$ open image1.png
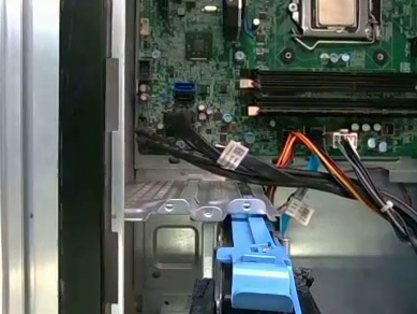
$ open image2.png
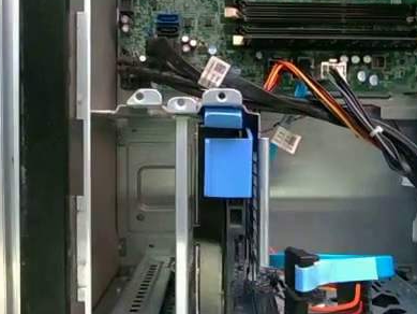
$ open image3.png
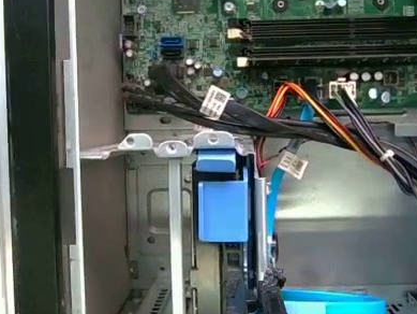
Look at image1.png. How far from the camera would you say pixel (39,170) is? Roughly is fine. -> 36 centimetres
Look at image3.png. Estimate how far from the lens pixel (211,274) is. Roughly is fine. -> 19 centimetres
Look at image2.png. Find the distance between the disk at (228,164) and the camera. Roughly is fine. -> 19 centimetres
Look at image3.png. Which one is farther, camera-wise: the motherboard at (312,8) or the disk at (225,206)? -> The motherboard
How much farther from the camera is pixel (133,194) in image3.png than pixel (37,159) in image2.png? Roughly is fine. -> 17 centimetres
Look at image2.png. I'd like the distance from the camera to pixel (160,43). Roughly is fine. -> 28 centimetres
